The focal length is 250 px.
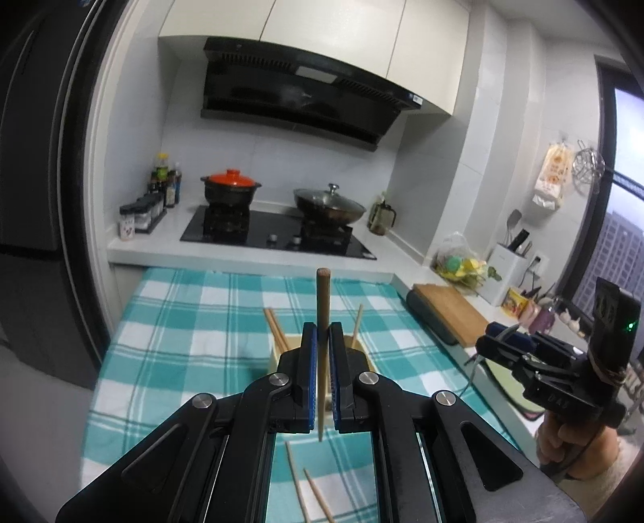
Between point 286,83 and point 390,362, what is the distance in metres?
1.051

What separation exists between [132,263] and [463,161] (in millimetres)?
1290

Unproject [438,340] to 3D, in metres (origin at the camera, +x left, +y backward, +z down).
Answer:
(-0.368, -0.687, 0.230)

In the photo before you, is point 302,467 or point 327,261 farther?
point 327,261

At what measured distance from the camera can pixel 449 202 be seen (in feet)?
3.089

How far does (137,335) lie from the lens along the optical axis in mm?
421

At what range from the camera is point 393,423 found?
0.055 meters

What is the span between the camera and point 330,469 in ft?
0.981

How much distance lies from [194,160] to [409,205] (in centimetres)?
108.8

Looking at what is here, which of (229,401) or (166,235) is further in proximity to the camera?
(166,235)

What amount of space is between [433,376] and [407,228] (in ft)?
2.664

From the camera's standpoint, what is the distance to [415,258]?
110.2 centimetres

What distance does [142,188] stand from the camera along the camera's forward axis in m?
0.796

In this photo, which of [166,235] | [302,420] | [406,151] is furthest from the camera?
[406,151]

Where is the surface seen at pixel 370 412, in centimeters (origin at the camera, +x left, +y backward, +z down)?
(-1.5, -6.5, 4.4)

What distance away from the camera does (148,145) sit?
2.441ft

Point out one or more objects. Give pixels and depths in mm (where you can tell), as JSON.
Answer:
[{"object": "cream utensil box", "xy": [277, 355]}, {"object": "wooden chopstick", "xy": [323, 297]}, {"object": "teal checked cloth", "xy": [180, 342], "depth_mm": 453}]

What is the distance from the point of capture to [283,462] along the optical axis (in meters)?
0.297
